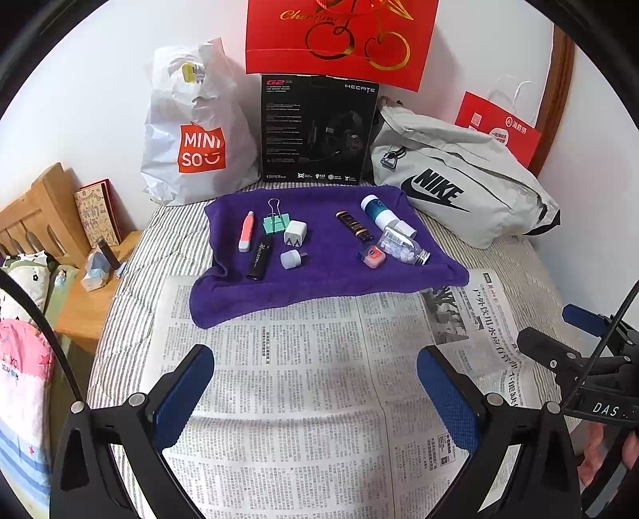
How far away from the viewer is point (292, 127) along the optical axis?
1.276ft

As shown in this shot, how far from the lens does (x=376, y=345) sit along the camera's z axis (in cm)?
27.9

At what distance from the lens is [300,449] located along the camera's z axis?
0.630 ft

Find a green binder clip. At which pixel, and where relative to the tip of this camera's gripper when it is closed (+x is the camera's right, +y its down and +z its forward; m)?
(275, 222), offset (-0.062, -0.121, 0.244)

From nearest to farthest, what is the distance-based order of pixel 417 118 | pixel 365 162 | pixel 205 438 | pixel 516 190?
pixel 205 438 → pixel 516 190 → pixel 417 118 → pixel 365 162

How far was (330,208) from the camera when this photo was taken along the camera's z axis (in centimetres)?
42.9

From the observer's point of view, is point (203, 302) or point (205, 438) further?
point (203, 302)

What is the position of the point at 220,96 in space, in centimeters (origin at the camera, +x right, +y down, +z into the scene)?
(-14.0, -26.7, 26.8)

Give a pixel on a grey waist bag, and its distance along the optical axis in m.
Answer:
[459, 184], 0.364 m

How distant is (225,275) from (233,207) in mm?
153

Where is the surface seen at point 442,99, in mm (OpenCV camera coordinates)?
(295, -414, 401)

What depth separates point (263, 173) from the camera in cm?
46.5

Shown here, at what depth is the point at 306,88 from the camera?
32.8cm

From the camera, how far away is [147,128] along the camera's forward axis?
0.29 m

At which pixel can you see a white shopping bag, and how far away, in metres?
(191, 131), 0.305 metres

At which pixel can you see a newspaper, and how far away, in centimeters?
(303, 383), 24.4 centimeters

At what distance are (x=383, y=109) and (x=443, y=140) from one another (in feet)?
0.42

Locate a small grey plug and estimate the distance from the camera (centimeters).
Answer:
(291, 260), 32.5 centimeters

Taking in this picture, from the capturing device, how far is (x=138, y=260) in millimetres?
332

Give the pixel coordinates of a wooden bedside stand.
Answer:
(92, 304)

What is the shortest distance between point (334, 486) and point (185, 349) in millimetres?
223

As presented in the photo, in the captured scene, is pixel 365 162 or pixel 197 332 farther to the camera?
pixel 365 162

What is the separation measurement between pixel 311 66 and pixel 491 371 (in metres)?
0.53
